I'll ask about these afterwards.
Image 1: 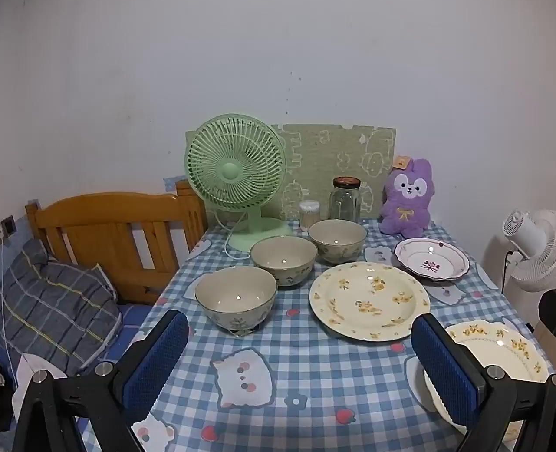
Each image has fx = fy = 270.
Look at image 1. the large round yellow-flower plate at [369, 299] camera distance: 44.9 centimeters
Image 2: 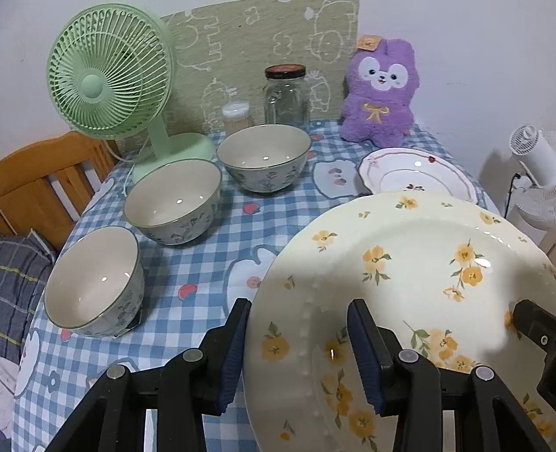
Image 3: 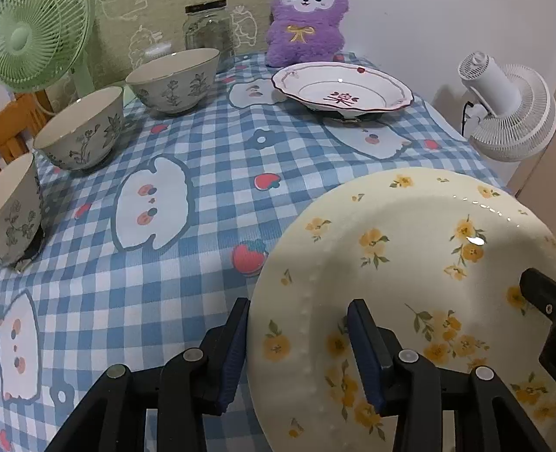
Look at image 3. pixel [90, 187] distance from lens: 23.8 centimeters
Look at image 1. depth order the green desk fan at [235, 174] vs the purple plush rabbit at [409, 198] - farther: the purple plush rabbit
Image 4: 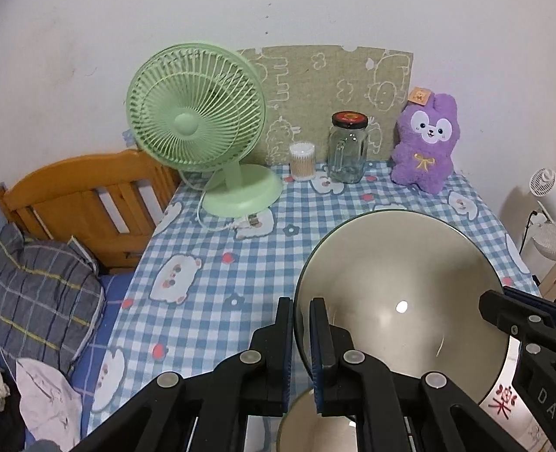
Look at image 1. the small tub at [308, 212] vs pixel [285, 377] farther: the small tub at [308, 212]
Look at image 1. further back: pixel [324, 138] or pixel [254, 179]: pixel [324, 138]
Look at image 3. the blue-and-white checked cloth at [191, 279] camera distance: 16.2 centimeters
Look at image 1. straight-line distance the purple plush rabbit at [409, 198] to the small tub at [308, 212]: 27.1 centimeters
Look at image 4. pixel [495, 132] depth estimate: 50.3 centimeters
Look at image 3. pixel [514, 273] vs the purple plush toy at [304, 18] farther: the purple plush toy at [304, 18]
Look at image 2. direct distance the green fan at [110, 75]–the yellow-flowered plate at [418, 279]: 39.0 centimeters
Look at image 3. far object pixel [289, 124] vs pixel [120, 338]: pixel [289, 124]
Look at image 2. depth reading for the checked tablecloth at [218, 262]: 29.8 centimeters
